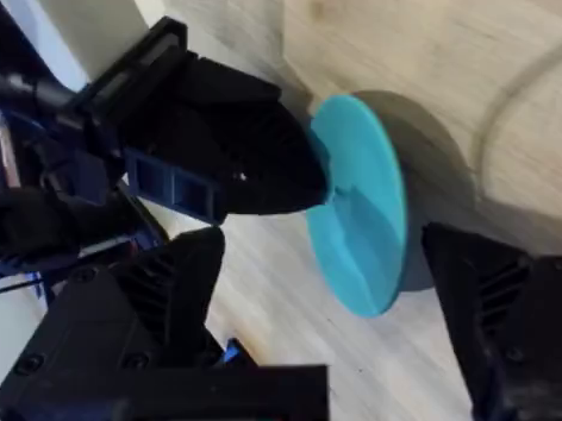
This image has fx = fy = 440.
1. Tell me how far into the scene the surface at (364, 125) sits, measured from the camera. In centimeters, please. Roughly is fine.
About 19 centimeters
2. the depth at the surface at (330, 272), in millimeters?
About 256 millimeters
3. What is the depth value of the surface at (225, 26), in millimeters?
About 299 millimeters
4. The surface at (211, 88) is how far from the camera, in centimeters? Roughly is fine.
About 24 centimeters
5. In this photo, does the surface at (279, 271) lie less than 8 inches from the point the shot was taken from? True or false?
False
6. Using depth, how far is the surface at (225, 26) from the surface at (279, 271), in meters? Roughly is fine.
About 0.18 meters
